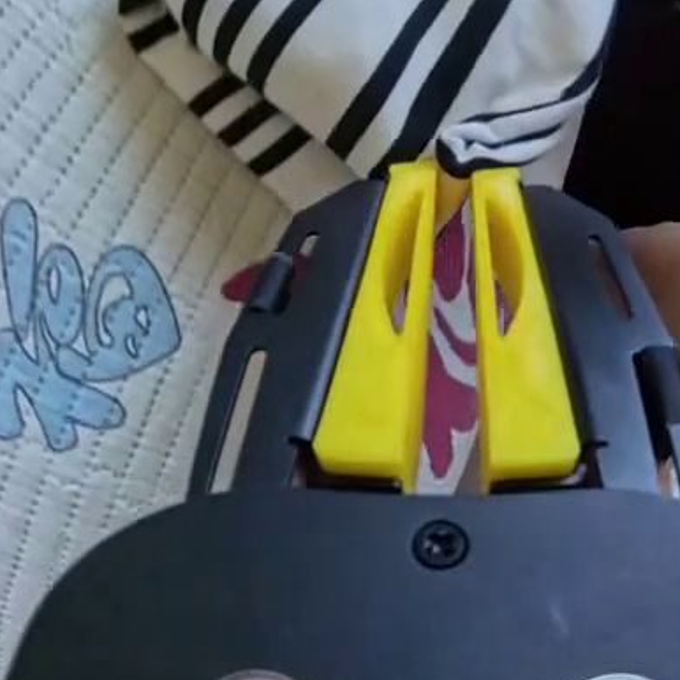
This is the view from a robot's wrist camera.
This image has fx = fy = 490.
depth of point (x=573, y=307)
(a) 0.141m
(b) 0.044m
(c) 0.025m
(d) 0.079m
d
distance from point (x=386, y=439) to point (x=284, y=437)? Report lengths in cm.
1.5cm
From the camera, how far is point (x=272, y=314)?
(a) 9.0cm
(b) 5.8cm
a
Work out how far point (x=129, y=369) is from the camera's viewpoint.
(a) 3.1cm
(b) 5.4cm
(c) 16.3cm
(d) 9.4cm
c
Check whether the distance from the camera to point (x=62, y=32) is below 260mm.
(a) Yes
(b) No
a
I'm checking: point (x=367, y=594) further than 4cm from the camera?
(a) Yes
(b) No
a
